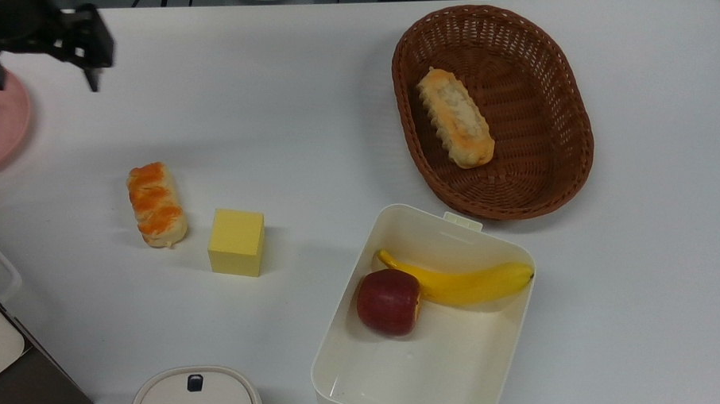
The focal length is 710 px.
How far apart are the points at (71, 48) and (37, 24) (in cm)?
5.9
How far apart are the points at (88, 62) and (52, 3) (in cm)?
6.9
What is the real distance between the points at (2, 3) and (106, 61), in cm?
12.0
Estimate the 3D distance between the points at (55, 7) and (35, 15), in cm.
3.3
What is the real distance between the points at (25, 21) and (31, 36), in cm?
4.1
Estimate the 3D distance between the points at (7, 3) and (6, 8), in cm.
0.6
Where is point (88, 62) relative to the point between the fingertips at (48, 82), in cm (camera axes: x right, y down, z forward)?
5.6, -0.7, -4.6
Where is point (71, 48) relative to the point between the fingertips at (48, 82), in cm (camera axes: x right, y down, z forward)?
4.5, -1.6, -5.9
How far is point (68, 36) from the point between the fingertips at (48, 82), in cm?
7.7
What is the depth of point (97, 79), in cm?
70.5
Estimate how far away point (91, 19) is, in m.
0.63
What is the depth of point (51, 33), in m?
0.63
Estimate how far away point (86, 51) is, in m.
0.68
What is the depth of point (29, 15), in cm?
58.4
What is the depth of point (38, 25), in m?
0.60
